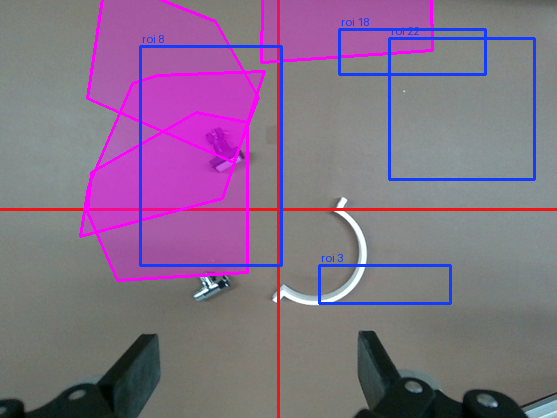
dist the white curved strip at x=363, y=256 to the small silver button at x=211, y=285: 24.2 cm
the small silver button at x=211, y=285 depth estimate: 53.3 cm
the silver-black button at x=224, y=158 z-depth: 51.3 cm
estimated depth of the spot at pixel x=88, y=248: 55.4 cm
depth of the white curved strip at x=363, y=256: 52.8 cm
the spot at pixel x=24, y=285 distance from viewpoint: 55.9 cm
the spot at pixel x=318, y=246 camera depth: 54.1 cm
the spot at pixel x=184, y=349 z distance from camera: 55.4 cm
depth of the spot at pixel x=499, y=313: 53.4 cm
